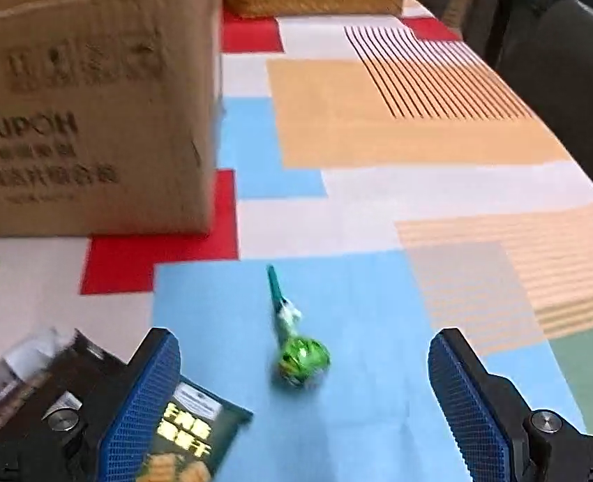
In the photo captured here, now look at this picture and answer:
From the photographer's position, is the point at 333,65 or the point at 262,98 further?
the point at 333,65

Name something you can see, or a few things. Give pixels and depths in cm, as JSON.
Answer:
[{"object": "lollipop", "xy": [300, 361], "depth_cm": 18.7}, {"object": "box", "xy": [47, 100], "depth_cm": 17.5}]

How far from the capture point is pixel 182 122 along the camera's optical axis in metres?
0.20

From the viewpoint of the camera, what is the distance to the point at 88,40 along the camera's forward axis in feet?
0.51

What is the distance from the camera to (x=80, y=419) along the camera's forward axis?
0.240ft

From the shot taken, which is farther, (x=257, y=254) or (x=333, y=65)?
(x=333, y=65)

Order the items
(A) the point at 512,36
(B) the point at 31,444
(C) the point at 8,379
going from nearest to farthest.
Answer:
(B) the point at 31,444 < (C) the point at 8,379 < (A) the point at 512,36

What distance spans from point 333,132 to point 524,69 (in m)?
0.37

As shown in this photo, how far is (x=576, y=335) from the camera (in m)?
0.22

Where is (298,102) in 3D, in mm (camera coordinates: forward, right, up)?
(372, 1, 123)

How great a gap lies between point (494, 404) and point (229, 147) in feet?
0.93

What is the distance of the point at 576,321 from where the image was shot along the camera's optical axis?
0.23 metres

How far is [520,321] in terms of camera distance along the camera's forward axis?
22.9 cm

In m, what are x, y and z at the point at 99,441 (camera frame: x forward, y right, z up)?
(0.069, -0.037, -0.038)

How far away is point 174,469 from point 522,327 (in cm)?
20.2

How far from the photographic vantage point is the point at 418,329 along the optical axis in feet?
0.74

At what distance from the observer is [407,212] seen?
11.24 inches

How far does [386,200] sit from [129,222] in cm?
17.0
